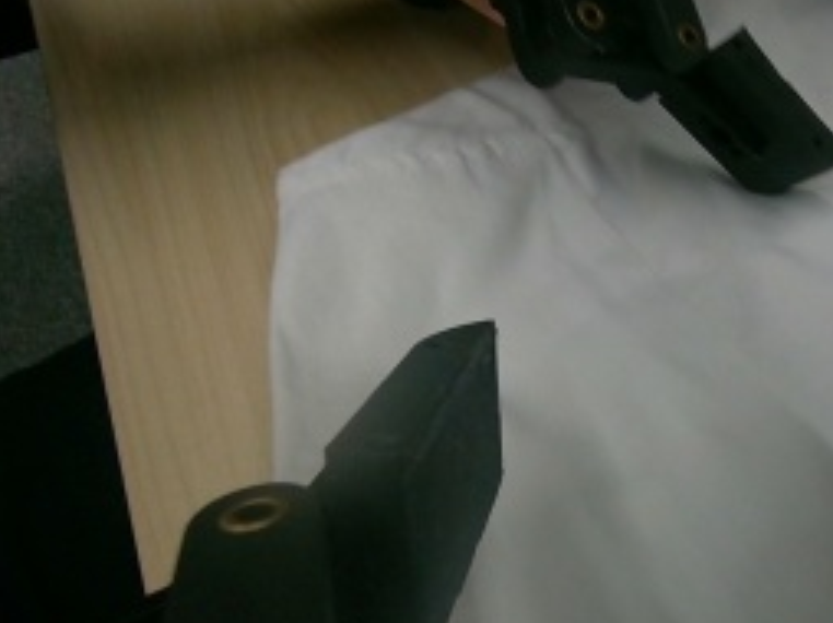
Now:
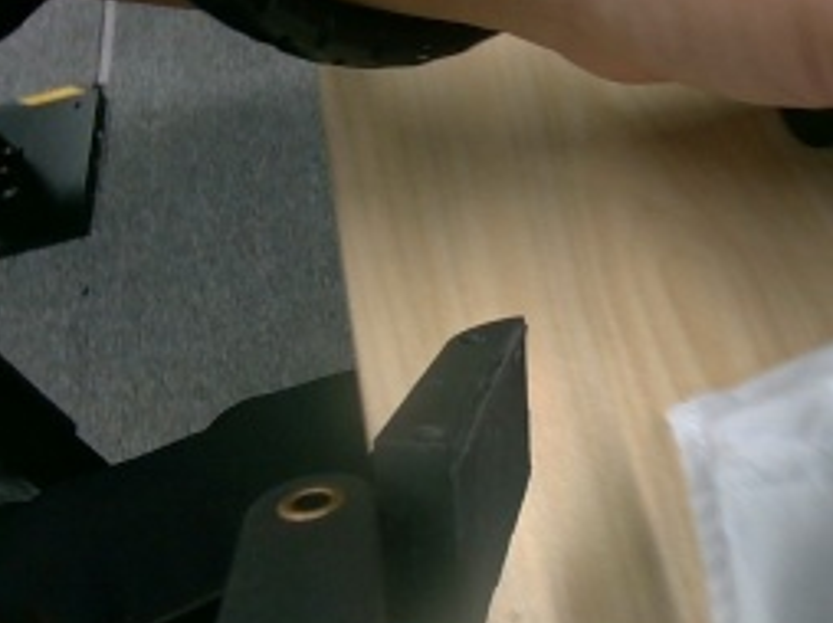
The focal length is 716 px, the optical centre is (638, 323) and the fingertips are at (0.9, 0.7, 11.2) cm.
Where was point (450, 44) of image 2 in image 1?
out of view
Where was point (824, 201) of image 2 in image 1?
[433, 51]
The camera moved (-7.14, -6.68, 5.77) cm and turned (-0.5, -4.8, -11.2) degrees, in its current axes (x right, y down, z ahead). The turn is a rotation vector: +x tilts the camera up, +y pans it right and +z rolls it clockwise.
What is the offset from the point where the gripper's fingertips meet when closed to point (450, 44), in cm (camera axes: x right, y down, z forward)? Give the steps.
In image 1: out of view, so can't triangulate
Depth ≈ 15.1 cm
Right of the camera = (x − centre x) × depth / focal length = (450 − 638) × 15.1 / 716 = -4.0 cm
Down from the camera = (y − centre y) × depth / focal length = (44 − 323) × 15.1 / 716 = -5.9 cm
Offset = (right, down, depth) − fingertips = (-4.0, -5.9, 15.1) − (0.9, 0.7, 11.2) = (-4.9, -6.6, 3.9) cm
Between the fingers? no
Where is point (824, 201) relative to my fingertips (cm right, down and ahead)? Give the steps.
In image 1: (433, 51)
Lens distortion: small
Corrected for the turn = (433, 51) rotated by (0.5, 4.8, 11.2) degrees = (552, 20)
Disparity in x = 552 − 824 = -272 px
Pixels from centre = 552 − 638 = -86 px
Depth = (focal length × move right − pixels from centre × move ahead) / disparity = (716 × (-7.14) − (-86) × 5.77) / (-272) = (-5112.24 − (-496.22)) / (-272) = -4616.02 / (-272) = 17.0 cm
Right of the camera = (x − centre x) × depth / focal length = (824 − 638) × 17.0 / 716 = 4.4 cm
Down from the camera = (y − centre y) × depth / focal length = (201 − 323) × 17.0 / 716 = -2.9 cm
Offset = (right, down, depth) − fingertips = (4.4, -2.9, 17.0) − (0.9, 0.7, 11.2) = (3.5, -3.6, 5.8) cm
Between the fingers? no
